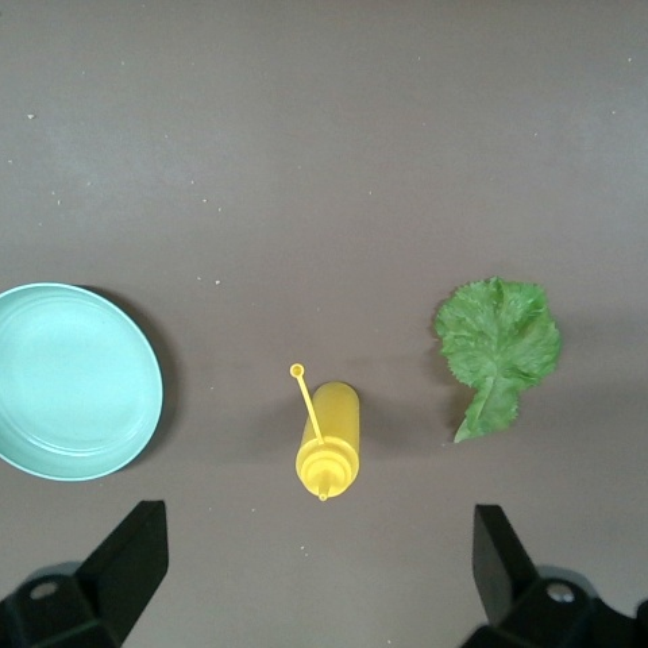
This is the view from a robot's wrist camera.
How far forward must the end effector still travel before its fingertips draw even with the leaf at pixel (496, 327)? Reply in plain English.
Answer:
Close to 34.0 cm.
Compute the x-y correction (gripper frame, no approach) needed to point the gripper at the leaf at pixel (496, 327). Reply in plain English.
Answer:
14.5 cm right and 1.9 cm up, then it's aligned.
